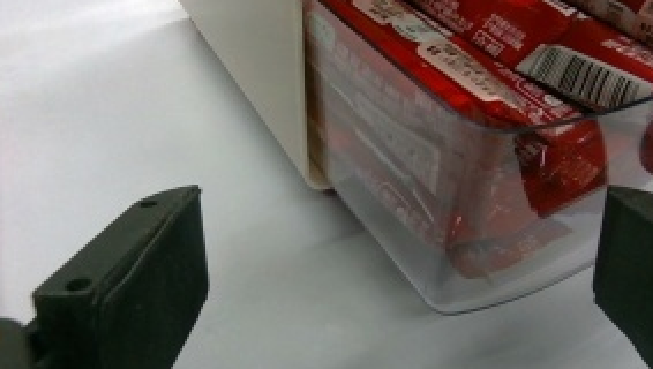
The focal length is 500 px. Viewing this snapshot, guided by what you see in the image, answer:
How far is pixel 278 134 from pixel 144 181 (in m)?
0.057

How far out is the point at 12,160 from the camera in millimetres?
192

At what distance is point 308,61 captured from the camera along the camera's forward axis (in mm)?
122

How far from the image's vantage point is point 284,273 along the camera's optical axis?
0.506 feet

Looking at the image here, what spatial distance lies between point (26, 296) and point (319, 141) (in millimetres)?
97

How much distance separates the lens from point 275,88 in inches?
5.69

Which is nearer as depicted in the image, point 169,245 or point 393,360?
point 169,245

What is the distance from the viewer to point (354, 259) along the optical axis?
0.157 m

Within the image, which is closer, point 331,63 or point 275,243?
point 331,63

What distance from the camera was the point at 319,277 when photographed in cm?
15.2

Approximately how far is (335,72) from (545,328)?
96mm

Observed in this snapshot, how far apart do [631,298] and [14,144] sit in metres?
0.209

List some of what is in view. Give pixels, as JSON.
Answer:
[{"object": "clear drawer", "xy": [564, 185]}]

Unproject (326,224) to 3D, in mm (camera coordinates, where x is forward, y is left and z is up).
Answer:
(166, 0, -13)

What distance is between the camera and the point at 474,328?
5.48 inches

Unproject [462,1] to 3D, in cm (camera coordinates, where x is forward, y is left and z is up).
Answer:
(14.0, -3.9, 5.3)

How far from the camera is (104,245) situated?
7.7 centimetres
